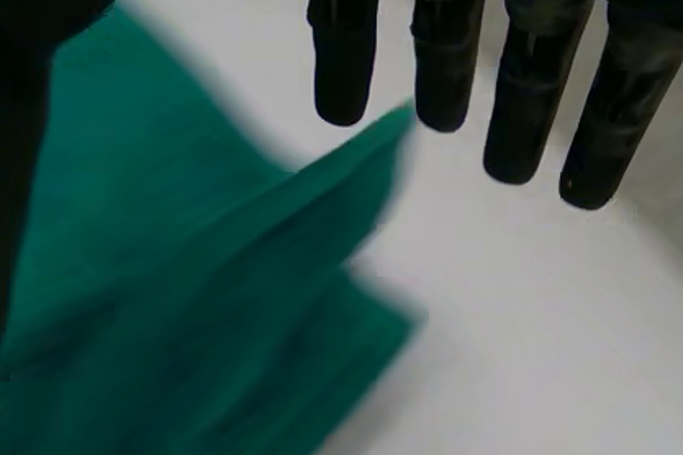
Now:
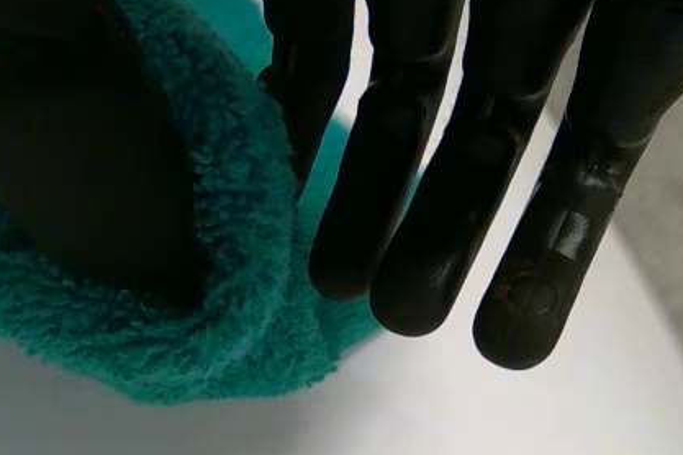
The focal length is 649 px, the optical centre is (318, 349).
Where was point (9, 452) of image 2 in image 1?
out of view
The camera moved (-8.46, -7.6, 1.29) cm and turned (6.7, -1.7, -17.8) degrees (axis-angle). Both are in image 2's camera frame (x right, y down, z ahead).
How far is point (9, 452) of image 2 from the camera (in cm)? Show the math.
Same point in image 1: out of view, so can't triangulate
Depth ~ 13.5 cm
